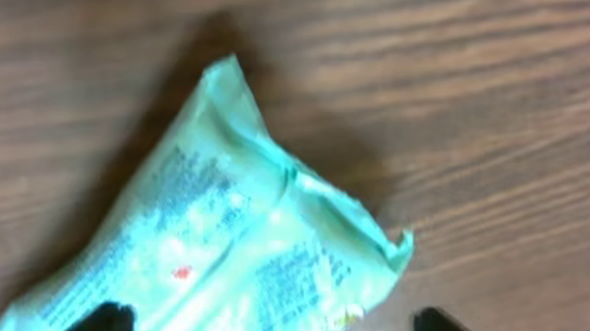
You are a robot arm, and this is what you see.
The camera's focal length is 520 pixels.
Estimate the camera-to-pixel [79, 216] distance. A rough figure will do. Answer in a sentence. The distance from the camera to pixel [79, 216] is 6 in.
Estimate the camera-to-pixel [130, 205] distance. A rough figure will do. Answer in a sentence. The distance from the camera to pixel [130, 205] is 5 in.
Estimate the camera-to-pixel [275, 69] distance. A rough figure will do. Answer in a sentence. The distance from the camera to pixel [275, 69] is 5 in.
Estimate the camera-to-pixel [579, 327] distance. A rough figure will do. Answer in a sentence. The distance from the camera to pixel [579, 327] is 8 in.
